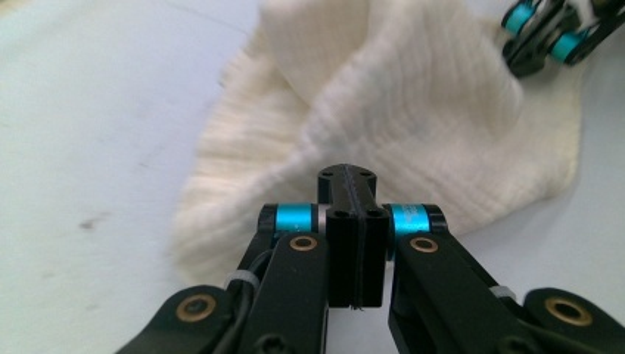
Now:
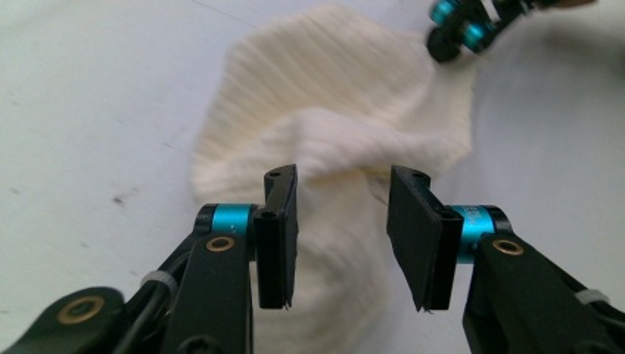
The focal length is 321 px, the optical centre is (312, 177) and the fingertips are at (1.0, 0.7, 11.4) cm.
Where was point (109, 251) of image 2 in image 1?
[72, 282]
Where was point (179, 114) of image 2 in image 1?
[158, 131]
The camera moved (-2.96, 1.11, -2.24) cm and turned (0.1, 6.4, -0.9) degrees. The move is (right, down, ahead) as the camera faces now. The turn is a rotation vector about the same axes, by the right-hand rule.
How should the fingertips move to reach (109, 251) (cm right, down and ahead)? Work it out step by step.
In image 1: (72, 282)
Lens distortion: small
Corrected for the turn = (72, 282) rotated by (-0.1, -6.4, 0.9) degrees = (9, 289)
Parallax in x = 9 − 109 = -100 px
Pixels from centre = 9 − 312 = -303 px
Depth = (focal length × move right − pixels from centre × move ahead) / parallax = (321 × (-2.96) − (-303) × (-2.24)) / (-100) = (-950.16 − 678.72) / (-100) = -1628.88 / (-100) = 16.3 cm
Right of the camera = (x − centre x) × depth / focal length = (109 − 312) × 16.3 / 321 = -10.3 cm
Down from the camera = (y − centre y) × depth / focal length = (251 − 177) × 16.3 / 321 = 3.8 cm
Offset = (right, down, depth) − fingertips = (-10.3, 3.8, 16.3) − (1.0, 0.7, 11.4) = (-11.3, 3.1, 4.9) cm
If I closed now, would that point be between the fingertips? no
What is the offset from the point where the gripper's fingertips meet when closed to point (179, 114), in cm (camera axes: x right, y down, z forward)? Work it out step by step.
In image 1: (158, 131)
Lens distortion: small
Corrected for the turn = (158, 131) rotated by (-0.1, -6.4, 0.9) degrees = (112, 126)
Parallax in x = 112 − 179 = -67 px
Pixels from centre = 112 − 312 = -200 px
Depth = (focal length × move right − pixels from centre × move ahead) / parallax = (321 × (-2.96) − (-200) × (-2.24)) / (-67) = (-950.16 − 448) / (-67) = -1398.16 / (-67) = 20.9 cm
Right of the camera = (x − centre x) × depth / focal length = (179 − 312) × 20.9 / 321 = -8.7 cm
Down from the camera = (y − centre y) × depth / focal length = (114 − 177) × 20.9 / 321 = -4.1 cm
Offset = (right, down, depth) − fingertips = (-8.7, -4.1, 20.9) − (1.0, 0.7, 11.4) = (-9.7, -4.8, 9.5) cm
If I closed now, would that point be between the fingertips? no
